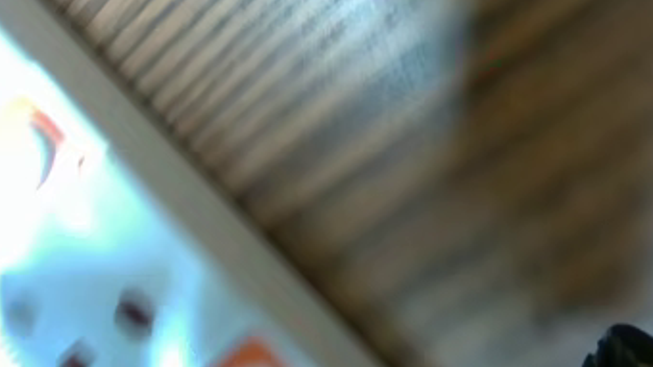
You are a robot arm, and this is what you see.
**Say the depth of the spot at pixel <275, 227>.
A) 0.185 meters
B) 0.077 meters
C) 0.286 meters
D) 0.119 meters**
D

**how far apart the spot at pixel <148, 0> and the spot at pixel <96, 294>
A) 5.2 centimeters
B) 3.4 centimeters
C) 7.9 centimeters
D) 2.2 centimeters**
A

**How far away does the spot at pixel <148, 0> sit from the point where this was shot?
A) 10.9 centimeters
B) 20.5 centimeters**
A

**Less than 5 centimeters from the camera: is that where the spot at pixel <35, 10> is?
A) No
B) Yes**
A

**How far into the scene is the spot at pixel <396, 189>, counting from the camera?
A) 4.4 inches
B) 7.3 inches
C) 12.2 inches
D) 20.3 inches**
A

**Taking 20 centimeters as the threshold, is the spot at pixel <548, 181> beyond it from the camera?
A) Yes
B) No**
B

